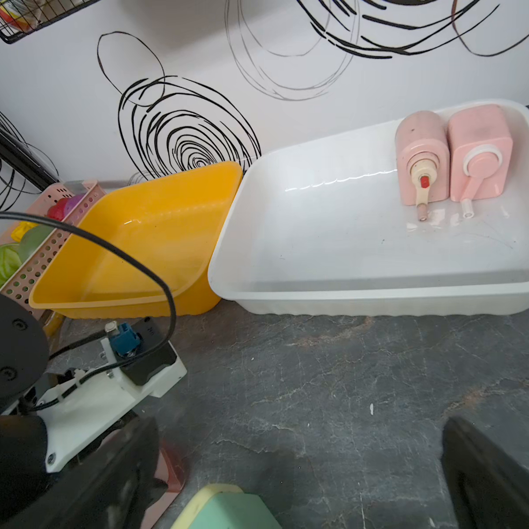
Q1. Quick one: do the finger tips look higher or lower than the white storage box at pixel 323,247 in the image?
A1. Lower.

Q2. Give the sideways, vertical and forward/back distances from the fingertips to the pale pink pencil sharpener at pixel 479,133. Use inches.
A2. Right 7.3 inches, then up 2.5 inches, then forward 10.5 inches.

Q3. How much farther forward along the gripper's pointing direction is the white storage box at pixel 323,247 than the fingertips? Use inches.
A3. 12.0 inches.

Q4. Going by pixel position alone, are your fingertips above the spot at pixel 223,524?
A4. Yes.

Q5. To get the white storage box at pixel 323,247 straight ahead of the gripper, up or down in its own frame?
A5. Down.

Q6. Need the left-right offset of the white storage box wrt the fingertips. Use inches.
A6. Right 1.2 inches.

